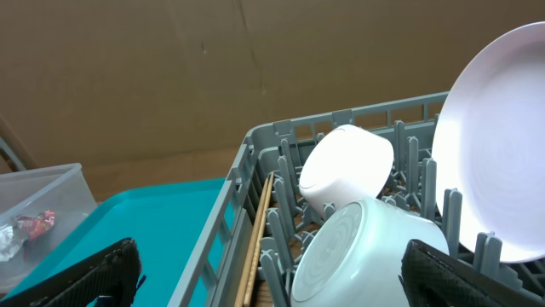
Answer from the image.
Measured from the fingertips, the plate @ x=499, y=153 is 10.6 in away.
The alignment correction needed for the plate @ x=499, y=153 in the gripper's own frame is 8.4 in right and 1.4 in down.
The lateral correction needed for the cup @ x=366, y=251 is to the right.
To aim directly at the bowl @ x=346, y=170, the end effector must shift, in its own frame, down.
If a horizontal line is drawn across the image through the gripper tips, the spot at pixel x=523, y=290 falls below it.
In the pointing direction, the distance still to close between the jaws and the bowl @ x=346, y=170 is 7.0 in.
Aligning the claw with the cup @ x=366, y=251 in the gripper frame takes 2.3 in right and 2.1 in down.
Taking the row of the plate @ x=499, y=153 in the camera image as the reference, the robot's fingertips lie below it.
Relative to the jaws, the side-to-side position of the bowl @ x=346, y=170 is 3.0 in right.
